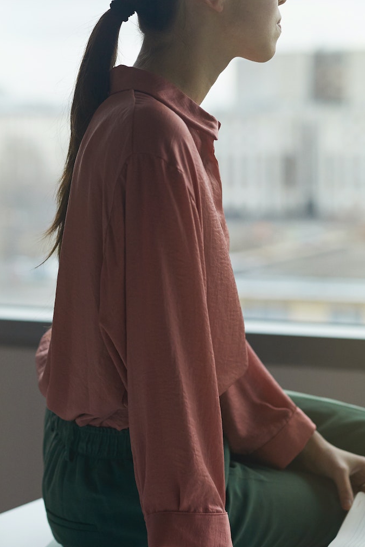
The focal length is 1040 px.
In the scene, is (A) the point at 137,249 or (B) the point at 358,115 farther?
(B) the point at 358,115

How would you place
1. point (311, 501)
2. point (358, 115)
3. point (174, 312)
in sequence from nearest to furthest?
point (174, 312)
point (311, 501)
point (358, 115)

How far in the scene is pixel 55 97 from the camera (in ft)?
8.71

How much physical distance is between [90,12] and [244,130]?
0.52m

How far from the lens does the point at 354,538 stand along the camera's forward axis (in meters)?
1.35

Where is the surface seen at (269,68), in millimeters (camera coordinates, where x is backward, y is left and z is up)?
(-2372, -199, 469)

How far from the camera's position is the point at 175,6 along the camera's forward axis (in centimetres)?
140

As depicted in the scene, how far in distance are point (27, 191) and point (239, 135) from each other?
2.00 ft

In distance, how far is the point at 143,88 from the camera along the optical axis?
53.4 inches

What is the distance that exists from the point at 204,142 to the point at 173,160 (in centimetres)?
19

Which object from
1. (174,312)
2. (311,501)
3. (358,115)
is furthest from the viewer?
(358,115)

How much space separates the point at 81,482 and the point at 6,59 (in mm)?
1617

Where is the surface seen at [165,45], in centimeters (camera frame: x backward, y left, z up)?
(-142, 2, 31)

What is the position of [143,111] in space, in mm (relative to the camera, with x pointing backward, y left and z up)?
(-1271, 47, 198)

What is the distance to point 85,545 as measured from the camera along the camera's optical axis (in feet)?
4.38

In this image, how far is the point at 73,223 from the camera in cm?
130

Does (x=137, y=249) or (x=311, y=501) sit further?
(x=311, y=501)

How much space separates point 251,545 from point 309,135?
1.26 meters

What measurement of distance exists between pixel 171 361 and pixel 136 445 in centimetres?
10

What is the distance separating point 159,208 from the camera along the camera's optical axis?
1213 mm

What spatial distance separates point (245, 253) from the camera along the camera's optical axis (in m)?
2.50

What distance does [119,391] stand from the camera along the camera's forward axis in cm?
129

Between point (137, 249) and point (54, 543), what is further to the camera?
point (54, 543)
